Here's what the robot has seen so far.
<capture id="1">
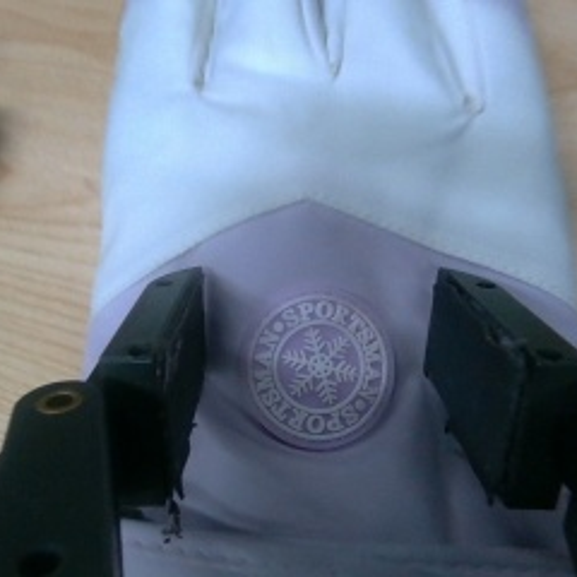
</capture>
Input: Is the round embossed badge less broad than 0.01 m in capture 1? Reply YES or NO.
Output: NO
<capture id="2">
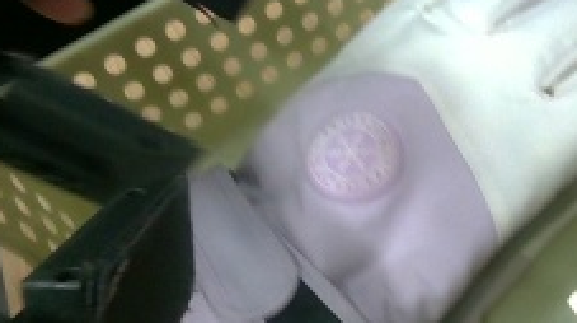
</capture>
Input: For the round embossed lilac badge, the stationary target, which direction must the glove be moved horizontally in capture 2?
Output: Left
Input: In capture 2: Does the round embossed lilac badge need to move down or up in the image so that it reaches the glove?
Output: Up
